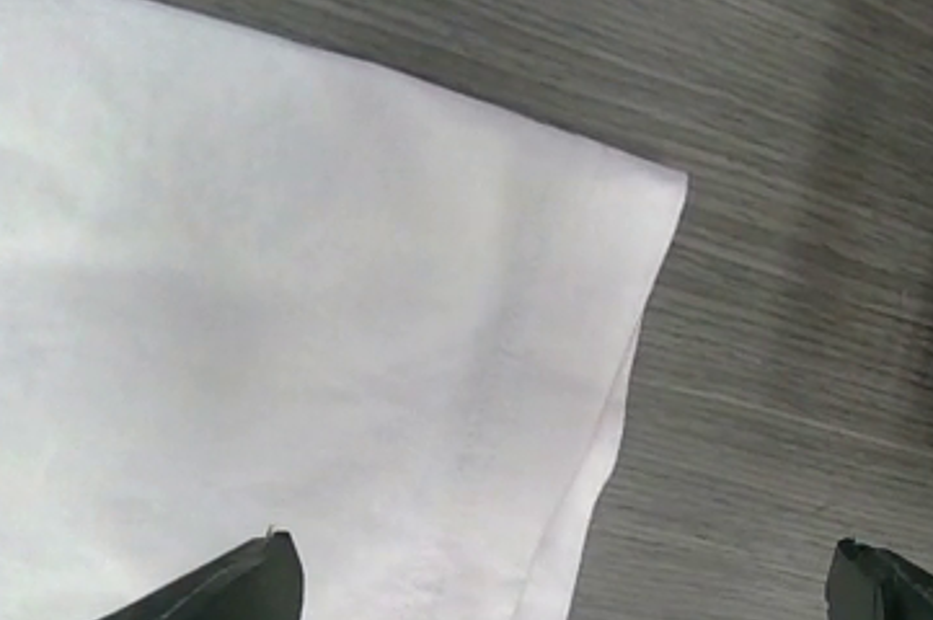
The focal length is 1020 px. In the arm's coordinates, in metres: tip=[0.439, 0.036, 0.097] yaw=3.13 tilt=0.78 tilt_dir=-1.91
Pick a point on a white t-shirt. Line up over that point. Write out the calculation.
White t-shirt: pixel (220, 321)
Going straight down, the gripper lands at: (462, 477)
Offset right in the picture ≈ -0.050 m
Offset up in the picture ≈ 0.034 m
Picture right, in the arm's axes = (cos(yaw), sin(yaw)) = (cos(3.13), sin(3.13)) = (-1.000, 0.012)
Picture up, in the arm's axes = (-sin(yaw), cos(yaw)) = (-0.012, -1.000)
Move = offset right · picture right + offset up · picture up = -0.050 · (-1.000, 0.012) + 0.034 · (-0.012, -1.000) = (0.050, -0.035) m
Goal = tip + move = (0.439, 0.036) + (0.050, -0.035) = (0.489, 0.001) m
Distance to move = √(0.050² + (-0.035)²) = 0.061 m
Lined up already (within 0.02 m)? 0.061 ≥ 0.02, so no
